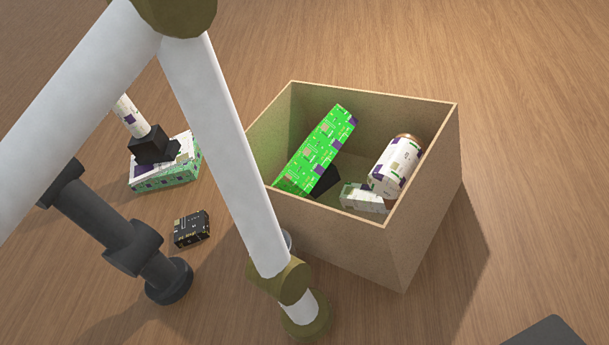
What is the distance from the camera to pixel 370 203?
2.962ft

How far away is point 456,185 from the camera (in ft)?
2.912

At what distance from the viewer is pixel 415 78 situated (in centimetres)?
120.7

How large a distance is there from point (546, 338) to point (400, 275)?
240mm

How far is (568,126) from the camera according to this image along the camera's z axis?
0.926m

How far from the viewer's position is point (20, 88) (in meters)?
2.161

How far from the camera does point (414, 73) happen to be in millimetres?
1225

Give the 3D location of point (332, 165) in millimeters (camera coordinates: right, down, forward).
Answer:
(66, -16, 993)

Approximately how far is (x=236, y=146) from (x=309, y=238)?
0.392 meters

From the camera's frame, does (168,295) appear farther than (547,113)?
No

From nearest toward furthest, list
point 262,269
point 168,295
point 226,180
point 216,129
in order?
point 216,129 < point 226,180 < point 262,269 < point 168,295

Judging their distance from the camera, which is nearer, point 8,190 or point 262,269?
point 8,190

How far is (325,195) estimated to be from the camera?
39.51 inches

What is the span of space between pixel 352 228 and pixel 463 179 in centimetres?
36.2

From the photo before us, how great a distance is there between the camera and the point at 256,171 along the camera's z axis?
1.781ft

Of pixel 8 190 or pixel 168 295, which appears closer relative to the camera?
pixel 8 190

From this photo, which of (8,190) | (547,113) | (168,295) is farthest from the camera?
(547,113)

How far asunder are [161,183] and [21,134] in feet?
2.777

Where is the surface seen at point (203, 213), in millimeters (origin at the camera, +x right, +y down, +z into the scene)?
(-257, 105, 1055)

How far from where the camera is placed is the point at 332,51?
4.763 feet

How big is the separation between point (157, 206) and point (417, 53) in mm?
906

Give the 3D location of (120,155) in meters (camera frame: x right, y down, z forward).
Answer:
(-0.631, -0.058, 1.418)

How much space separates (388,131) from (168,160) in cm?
64.6
